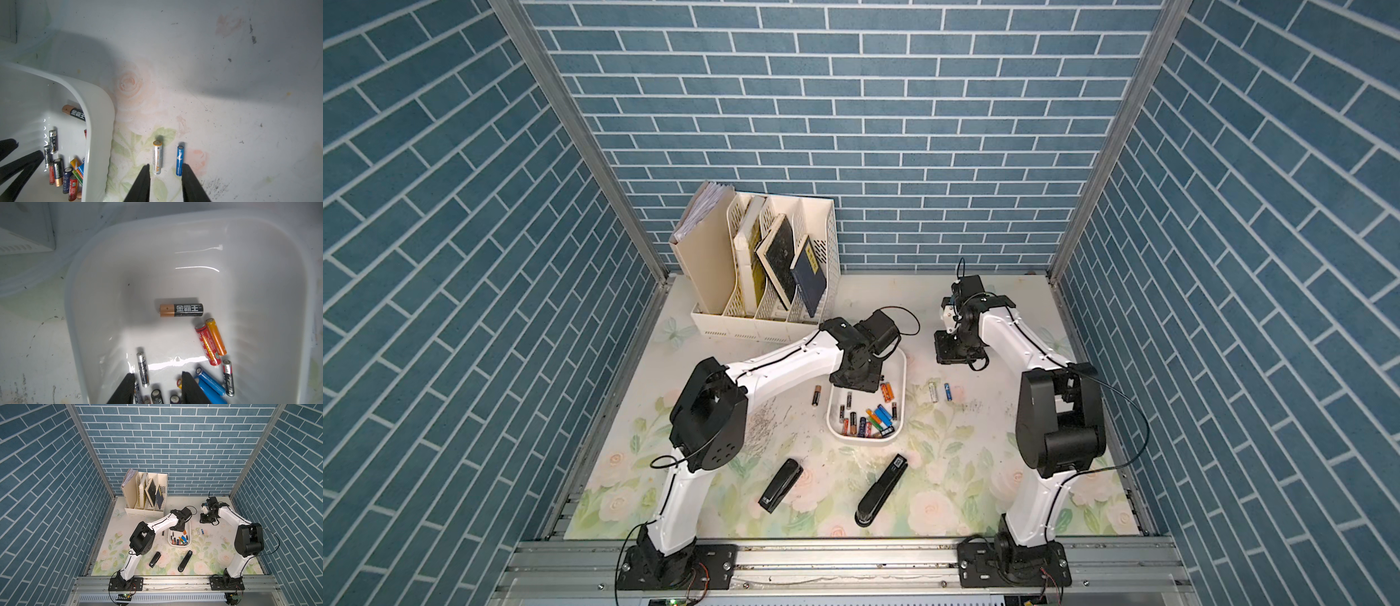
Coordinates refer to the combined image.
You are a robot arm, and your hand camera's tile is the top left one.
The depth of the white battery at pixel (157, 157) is 17.4 centimetres.
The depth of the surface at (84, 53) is 18.3 centimetres.
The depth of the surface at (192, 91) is 16.2 centimetres.
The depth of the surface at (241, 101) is 15.3 centimetres.
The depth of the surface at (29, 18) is 19.1 centimetres.
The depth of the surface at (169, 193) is 19.5 centimetres.
